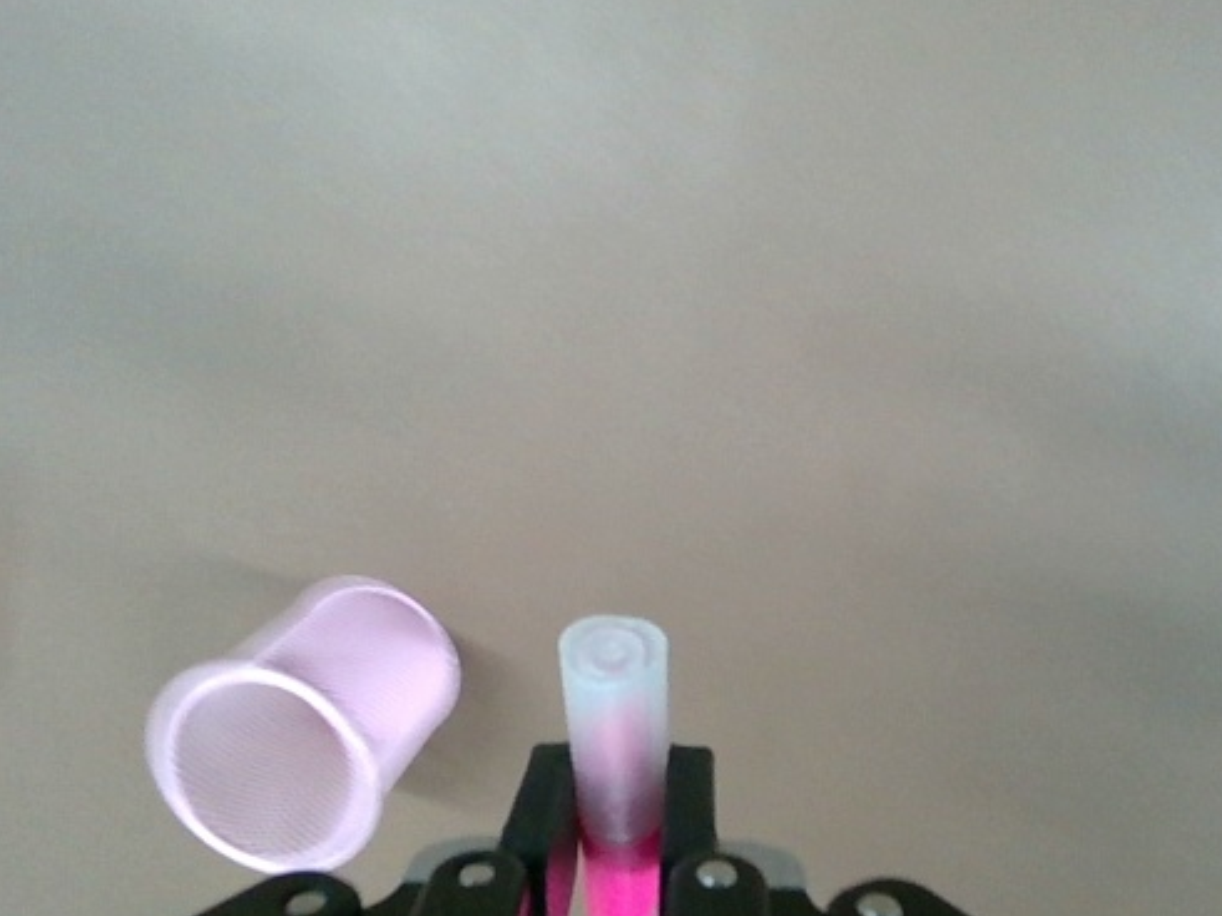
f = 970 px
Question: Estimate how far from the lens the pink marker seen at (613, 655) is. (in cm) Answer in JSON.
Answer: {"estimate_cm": 13.8}

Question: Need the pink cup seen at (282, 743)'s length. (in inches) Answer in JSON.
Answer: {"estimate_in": 5.1}

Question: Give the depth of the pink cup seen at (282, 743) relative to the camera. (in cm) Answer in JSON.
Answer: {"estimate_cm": 44.2}

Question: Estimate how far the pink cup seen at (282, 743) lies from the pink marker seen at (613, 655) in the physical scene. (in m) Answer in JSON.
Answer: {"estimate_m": 0.364}

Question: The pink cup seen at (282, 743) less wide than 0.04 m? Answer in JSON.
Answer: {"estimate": false}

